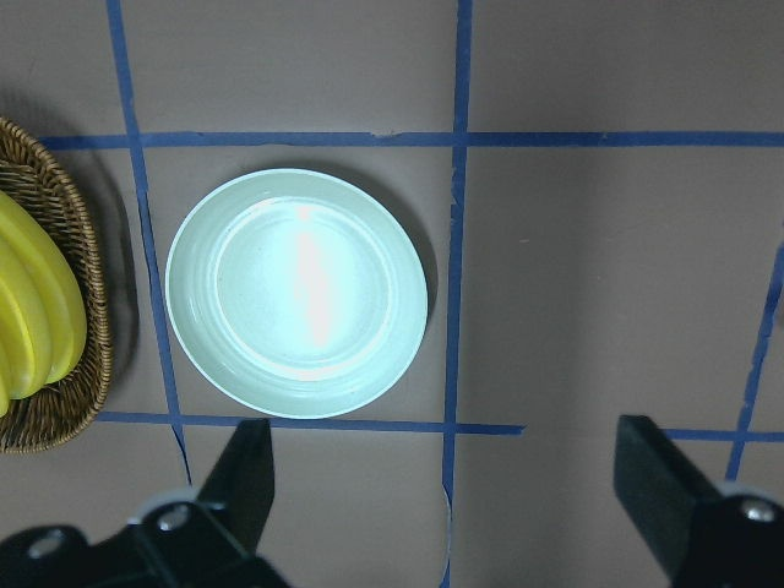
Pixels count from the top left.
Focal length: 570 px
if the hand moves 20cm straight ahead, does it still fall short of the plate near <298, 290>
(A) No (B) Yes
B
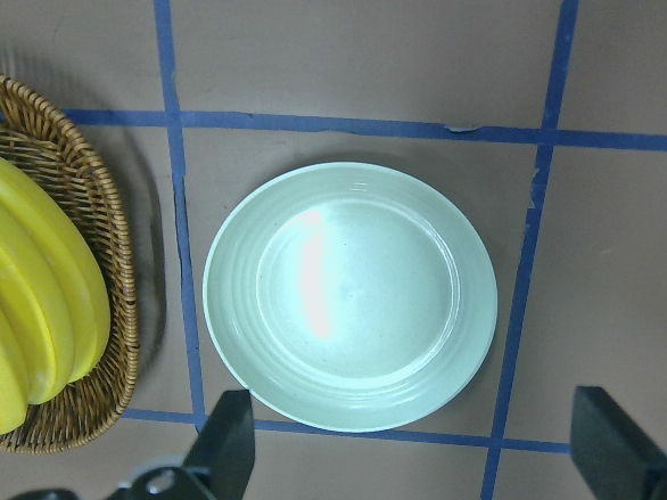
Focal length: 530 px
if the hand moves 40cm straight ahead, does it still fall short of the basket near <41, 141>
(A) No (B) Yes
A
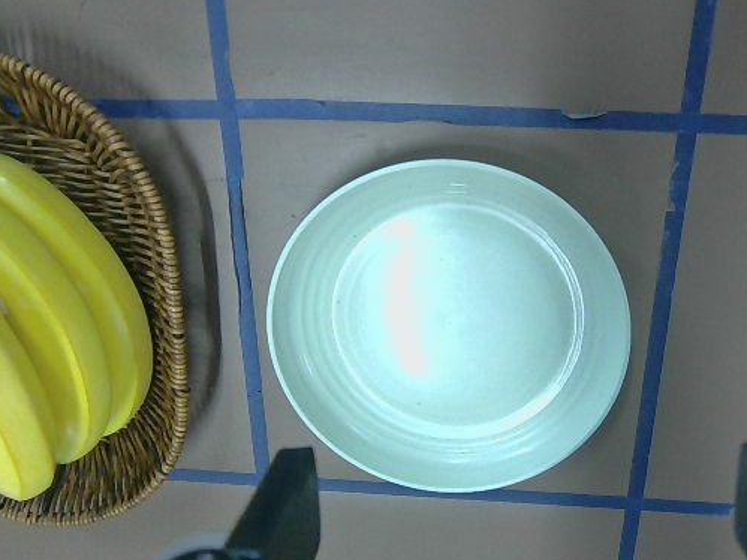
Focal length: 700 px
if the hand moves 46cm straight ahead, does it still fall short of the plate near <449, 315>
(A) No (B) Yes
A
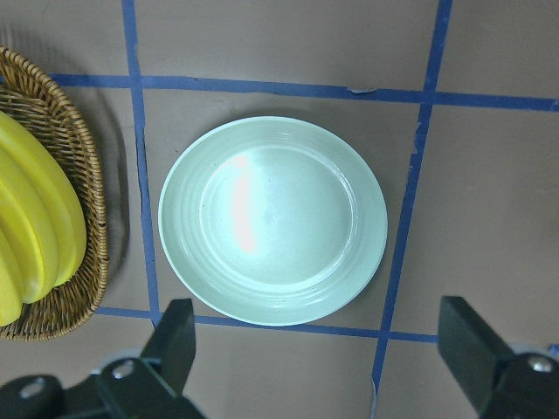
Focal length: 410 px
if the hand moves 30cm straight ahead, does it still fall short of the plate near <272, 217>
(A) No (B) Yes
A
